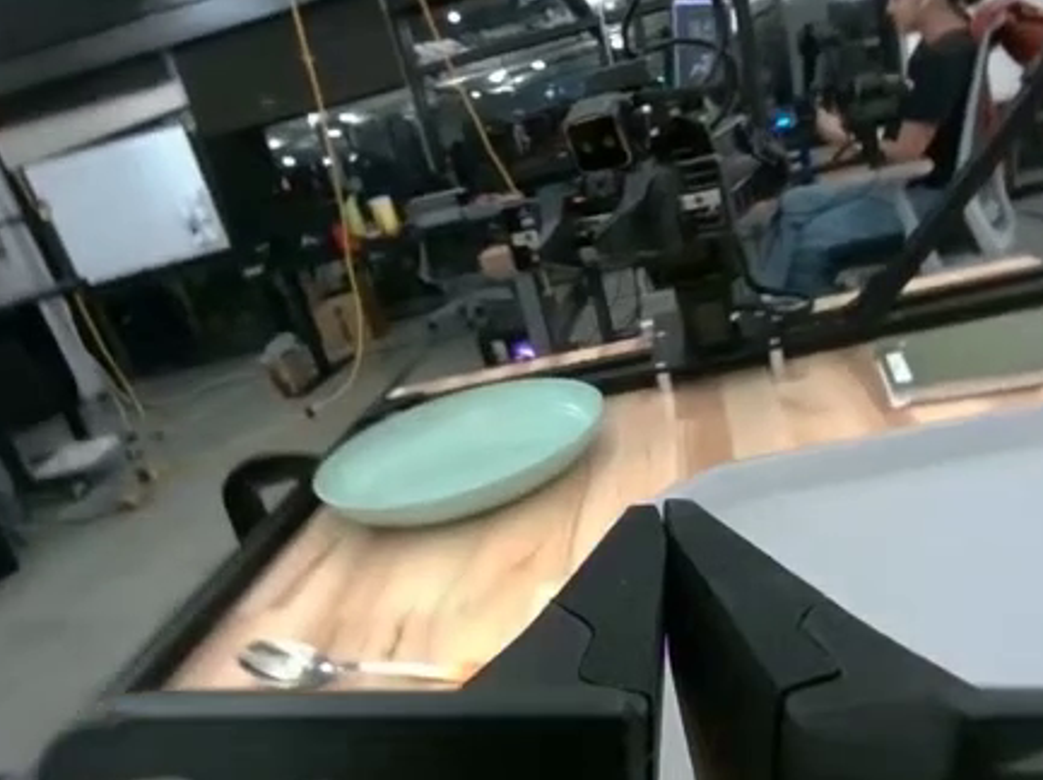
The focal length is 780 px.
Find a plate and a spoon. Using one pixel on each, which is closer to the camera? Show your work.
Plate: pixel (463, 453), depth ≈ 72.1 cm
Spoon: pixel (280, 660), depth ≈ 44.1 cm
Depths: 44.1 < 72.1
Closer: spoon
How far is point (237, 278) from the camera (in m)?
4.738
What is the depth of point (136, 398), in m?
5.099
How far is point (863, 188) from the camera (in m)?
2.361
